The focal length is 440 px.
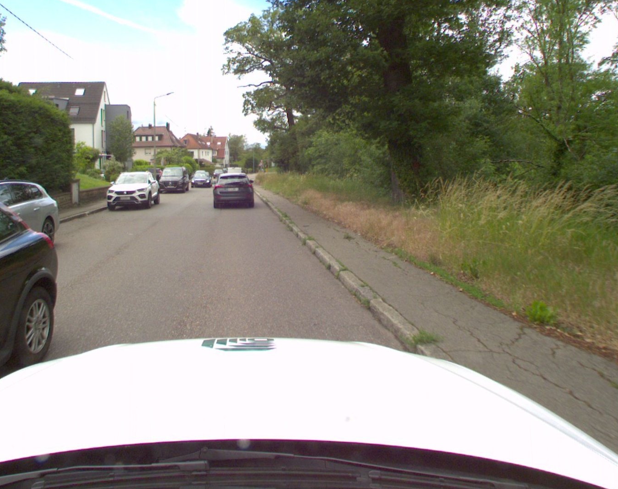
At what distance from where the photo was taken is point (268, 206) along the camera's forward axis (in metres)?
19.8

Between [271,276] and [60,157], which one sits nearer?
[271,276]

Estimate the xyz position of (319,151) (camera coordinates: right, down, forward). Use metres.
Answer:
(0.74, -7.76, 37.67)

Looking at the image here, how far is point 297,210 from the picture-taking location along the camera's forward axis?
16.7 meters

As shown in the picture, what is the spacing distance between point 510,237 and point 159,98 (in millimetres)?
35503

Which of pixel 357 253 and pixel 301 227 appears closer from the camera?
pixel 357 253

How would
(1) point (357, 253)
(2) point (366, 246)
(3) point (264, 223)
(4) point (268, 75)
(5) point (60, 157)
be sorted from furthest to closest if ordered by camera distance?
(5) point (60, 157) → (4) point (268, 75) → (3) point (264, 223) → (2) point (366, 246) → (1) point (357, 253)

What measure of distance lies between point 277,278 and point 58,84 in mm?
62024

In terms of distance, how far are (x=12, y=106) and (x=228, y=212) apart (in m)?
8.37

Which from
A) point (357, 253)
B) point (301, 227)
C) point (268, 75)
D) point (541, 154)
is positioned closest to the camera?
point (357, 253)

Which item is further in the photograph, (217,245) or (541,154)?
(541,154)

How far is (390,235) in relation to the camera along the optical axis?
9047 mm

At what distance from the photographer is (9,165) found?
12.4 metres

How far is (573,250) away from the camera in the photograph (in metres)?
7.13

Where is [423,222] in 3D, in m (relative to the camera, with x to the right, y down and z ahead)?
(2.19, -0.48, 9.41)

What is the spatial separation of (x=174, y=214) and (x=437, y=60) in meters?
10.1

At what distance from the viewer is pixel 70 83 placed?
54.4 meters

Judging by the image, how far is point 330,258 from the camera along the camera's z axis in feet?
25.4

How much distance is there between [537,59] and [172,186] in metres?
44.8

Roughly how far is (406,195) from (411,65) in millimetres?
4455

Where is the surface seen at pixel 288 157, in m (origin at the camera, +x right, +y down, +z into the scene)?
(-2.45, -9.72, 50.08)

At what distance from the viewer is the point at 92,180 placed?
27.8 m

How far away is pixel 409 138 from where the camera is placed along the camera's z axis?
14191mm
